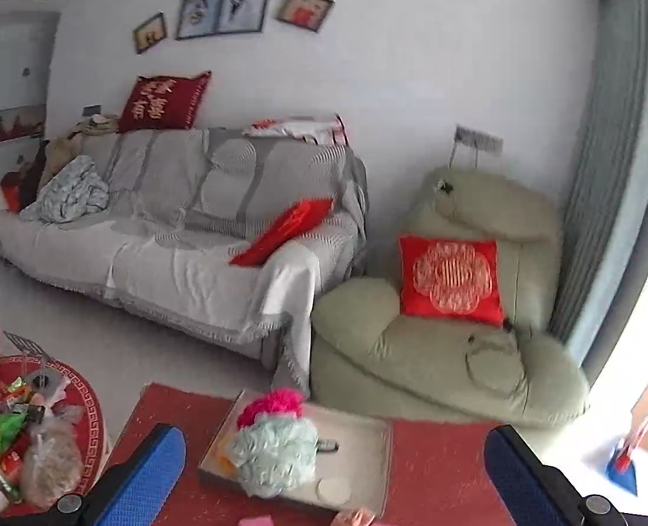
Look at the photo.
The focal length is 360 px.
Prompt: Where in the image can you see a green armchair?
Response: (x=449, y=332)

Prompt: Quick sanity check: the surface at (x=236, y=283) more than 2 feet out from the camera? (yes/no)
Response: Yes.

